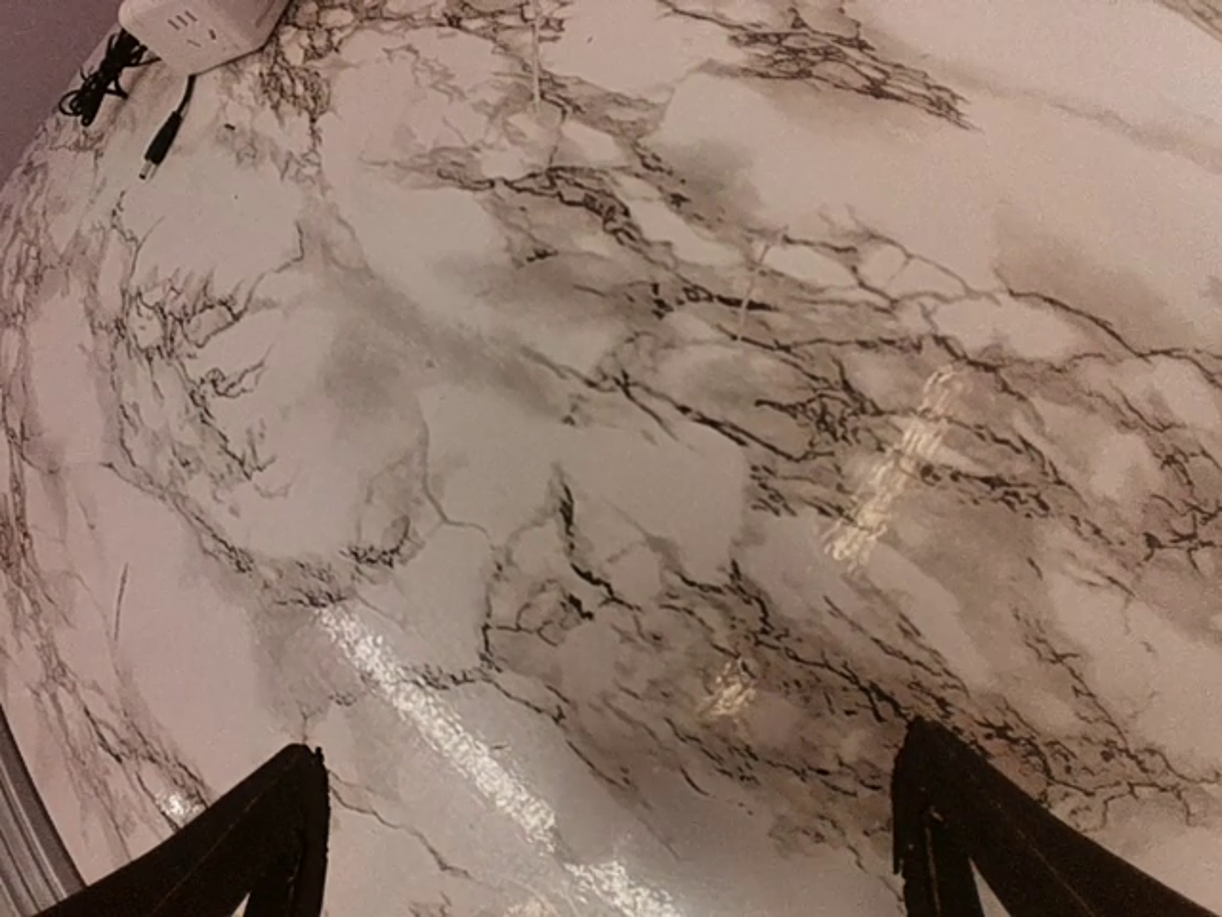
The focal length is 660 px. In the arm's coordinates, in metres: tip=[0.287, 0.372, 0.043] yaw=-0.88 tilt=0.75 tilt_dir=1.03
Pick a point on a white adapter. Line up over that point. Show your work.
White adapter: pixel (197, 37)
Spot straight below the gripper: (652, 745)
Gap right in the image ≈ -0.182 m
Gap up in the image ≈ 0.258 m
Image right, in the arm's axes = (cos(yaw), sin(yaw)) = (cos(-0.88), sin(-0.88)) = (0.637, -0.771)
Image up, in the arm's axes = (-sin(yaw), cos(yaw)) = (0.771, 0.637)
Move = gap right × image right + gap up × image up = -0.182 × (0.637, -0.771) + 0.258 × (0.771, 0.637) = (0.083, 0.305) m
Goal = tip + move = (0.287, 0.372) + (0.083, 0.305) = (0.370, 0.677) m
Distance to move = √(0.083² + 0.305²) = 0.316 m
Lined up before moving (within 0.02 m)? 0.316 ≥ 0.02, so no
